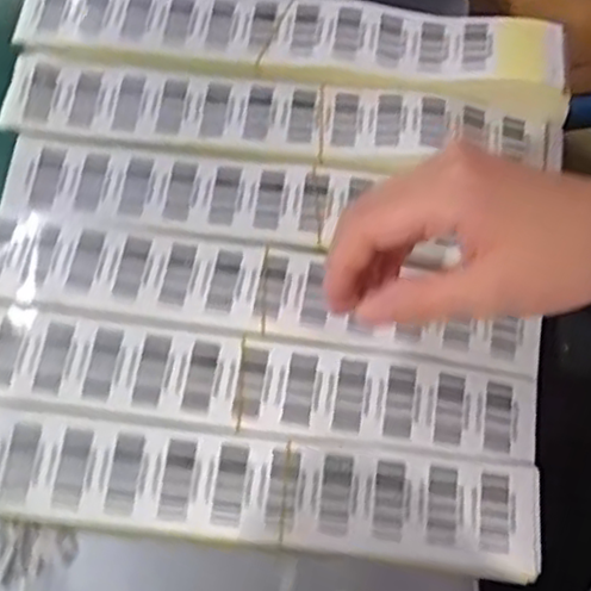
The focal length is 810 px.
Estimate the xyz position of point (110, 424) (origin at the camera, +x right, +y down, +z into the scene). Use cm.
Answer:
(-9.1, 6.4, 40.0)

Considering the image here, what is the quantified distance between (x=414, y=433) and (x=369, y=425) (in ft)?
0.073

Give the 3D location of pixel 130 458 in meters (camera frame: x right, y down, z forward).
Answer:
(-0.080, 0.079, 0.392)

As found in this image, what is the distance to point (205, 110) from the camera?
48.5 cm

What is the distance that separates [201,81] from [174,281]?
0.130m

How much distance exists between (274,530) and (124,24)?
307 mm

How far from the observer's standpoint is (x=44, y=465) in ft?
1.283

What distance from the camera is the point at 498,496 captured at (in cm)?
38.3

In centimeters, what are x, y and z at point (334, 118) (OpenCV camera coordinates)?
(2.3, -10.3, 48.1)

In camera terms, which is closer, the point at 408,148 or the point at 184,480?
the point at 184,480

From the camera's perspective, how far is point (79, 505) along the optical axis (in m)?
0.383

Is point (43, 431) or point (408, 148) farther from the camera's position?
point (408, 148)

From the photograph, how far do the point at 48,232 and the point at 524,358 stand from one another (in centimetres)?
26.8

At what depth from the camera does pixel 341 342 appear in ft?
1.392

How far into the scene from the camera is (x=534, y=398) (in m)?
0.414

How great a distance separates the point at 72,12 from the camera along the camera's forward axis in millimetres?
499

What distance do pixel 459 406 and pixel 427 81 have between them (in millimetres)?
196

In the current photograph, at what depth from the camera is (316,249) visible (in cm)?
45.3

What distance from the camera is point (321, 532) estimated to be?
375 mm

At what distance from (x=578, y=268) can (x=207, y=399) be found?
0.190 meters

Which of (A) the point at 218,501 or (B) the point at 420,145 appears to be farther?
(B) the point at 420,145

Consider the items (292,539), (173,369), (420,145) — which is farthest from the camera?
(420,145)

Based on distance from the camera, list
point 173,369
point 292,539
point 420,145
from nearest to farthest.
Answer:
point 292,539 < point 173,369 < point 420,145
